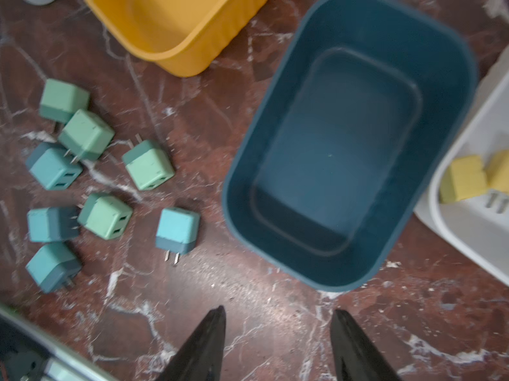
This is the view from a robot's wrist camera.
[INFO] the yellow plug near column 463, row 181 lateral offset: 7.4 inches right
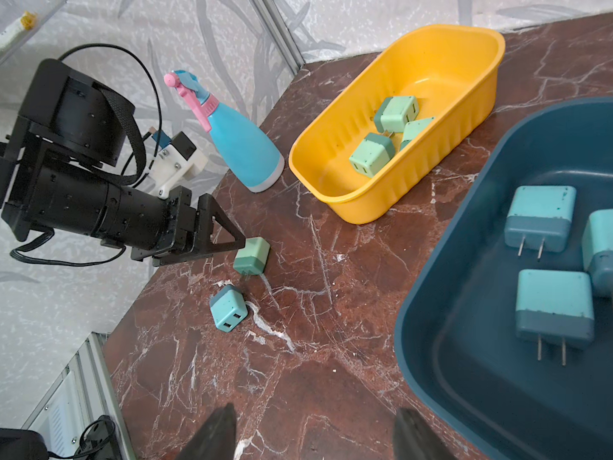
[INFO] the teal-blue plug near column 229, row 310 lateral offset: 4.3 inches left
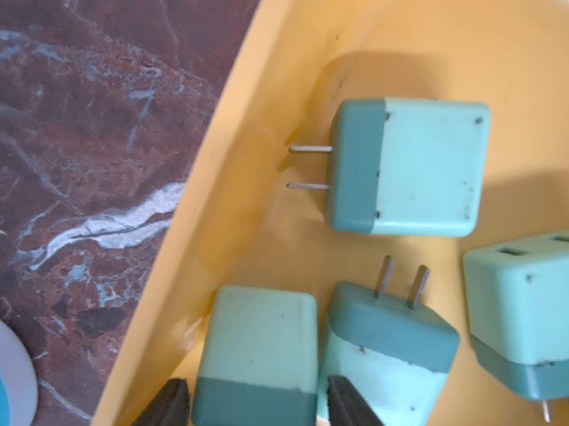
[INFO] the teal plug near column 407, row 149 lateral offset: 1.9 inches right
